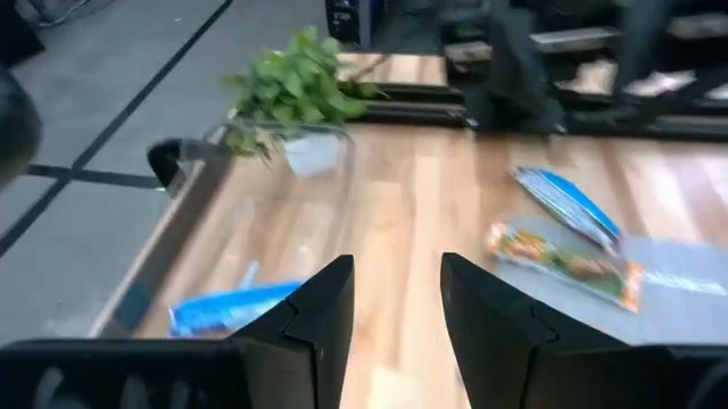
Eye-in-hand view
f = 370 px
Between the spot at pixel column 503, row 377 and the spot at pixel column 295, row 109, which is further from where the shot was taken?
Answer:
the spot at pixel column 295, row 109
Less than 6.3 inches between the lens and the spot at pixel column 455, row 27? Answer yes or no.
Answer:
no
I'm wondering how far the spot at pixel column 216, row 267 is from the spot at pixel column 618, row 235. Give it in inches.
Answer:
15.8 inches
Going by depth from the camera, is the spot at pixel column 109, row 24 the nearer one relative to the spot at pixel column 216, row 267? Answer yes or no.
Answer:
no
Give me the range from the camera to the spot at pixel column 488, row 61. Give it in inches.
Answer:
11.0 inches
